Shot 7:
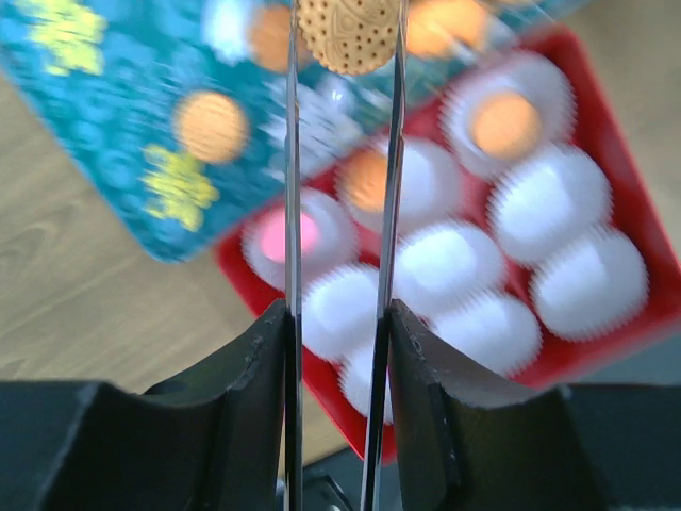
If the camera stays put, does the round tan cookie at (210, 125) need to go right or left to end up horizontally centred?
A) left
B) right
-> B)
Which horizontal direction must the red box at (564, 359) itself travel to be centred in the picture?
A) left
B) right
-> A)
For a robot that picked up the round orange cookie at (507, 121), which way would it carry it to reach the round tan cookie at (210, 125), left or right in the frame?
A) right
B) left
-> B)
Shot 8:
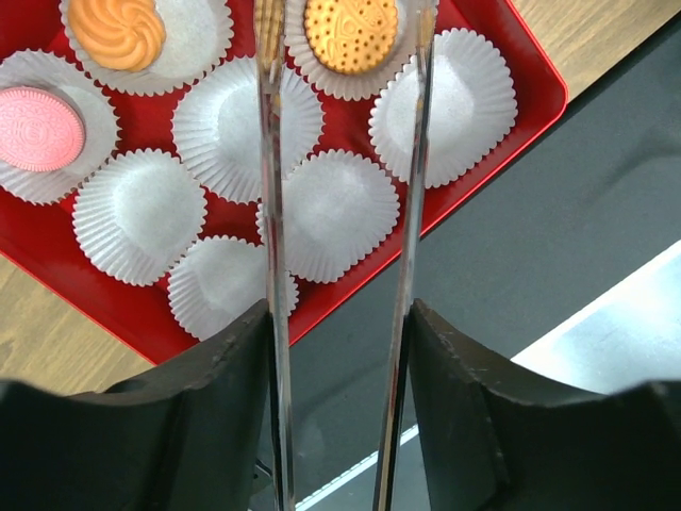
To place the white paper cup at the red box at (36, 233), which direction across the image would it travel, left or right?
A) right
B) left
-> B)
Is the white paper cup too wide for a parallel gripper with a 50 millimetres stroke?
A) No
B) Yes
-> B)
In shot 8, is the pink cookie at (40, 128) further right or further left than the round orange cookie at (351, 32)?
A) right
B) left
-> B)
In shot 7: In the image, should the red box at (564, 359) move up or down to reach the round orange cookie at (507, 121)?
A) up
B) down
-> A)
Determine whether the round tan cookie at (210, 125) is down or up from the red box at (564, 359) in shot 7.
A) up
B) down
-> A)
